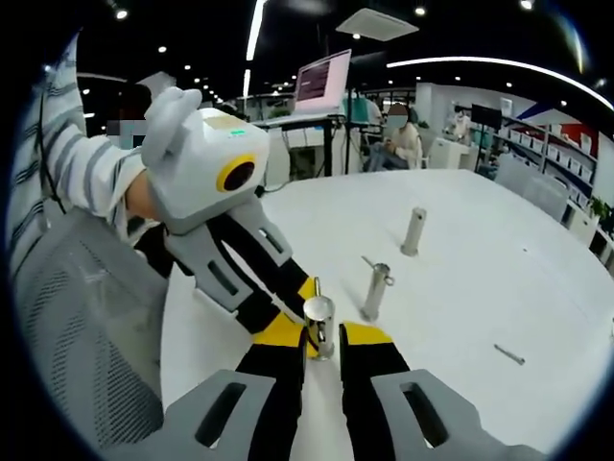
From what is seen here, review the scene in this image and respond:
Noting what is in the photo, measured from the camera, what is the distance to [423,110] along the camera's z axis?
4.214 meters

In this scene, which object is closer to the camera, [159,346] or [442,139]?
[159,346]

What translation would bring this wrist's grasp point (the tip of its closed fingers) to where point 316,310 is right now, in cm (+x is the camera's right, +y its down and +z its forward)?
(-0.5, -1.4, -0.3)

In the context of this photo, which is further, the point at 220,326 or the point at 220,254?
the point at 220,326

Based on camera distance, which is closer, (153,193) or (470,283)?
(153,193)

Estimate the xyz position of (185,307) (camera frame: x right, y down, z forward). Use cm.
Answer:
(-14.8, 8.2, 18.4)

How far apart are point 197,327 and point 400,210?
38.1cm

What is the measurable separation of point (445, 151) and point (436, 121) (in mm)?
2608

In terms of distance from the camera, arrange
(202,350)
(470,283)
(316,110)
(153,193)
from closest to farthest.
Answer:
(153,193)
(202,350)
(470,283)
(316,110)

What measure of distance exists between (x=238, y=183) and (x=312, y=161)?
2.452 meters

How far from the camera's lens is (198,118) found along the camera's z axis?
84 mm

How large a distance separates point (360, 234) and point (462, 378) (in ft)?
0.796

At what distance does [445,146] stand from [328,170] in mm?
2728

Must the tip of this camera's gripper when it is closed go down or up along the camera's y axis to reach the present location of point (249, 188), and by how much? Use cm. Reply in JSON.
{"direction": "up", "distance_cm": 9.3}

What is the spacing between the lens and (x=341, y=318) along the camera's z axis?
0.183 metres

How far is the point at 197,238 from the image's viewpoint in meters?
0.114

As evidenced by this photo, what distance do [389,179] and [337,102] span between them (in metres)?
0.296

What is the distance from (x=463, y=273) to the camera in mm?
222

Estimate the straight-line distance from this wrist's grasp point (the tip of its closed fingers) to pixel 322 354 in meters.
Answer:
0.039

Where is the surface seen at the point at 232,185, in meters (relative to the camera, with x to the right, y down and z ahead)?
(-0.049, -0.029, 0.109)

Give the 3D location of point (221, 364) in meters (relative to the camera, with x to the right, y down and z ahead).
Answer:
(-0.083, 0.112, 0.136)

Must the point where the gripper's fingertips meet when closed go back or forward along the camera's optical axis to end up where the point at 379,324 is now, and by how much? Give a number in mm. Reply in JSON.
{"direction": "forward", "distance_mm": 49}

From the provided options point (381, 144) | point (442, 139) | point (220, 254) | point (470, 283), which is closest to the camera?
point (220, 254)

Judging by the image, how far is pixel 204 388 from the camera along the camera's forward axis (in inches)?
1.76

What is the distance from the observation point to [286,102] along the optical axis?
460.0cm

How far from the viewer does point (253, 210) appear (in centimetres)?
15.7

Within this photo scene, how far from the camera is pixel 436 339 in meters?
0.151
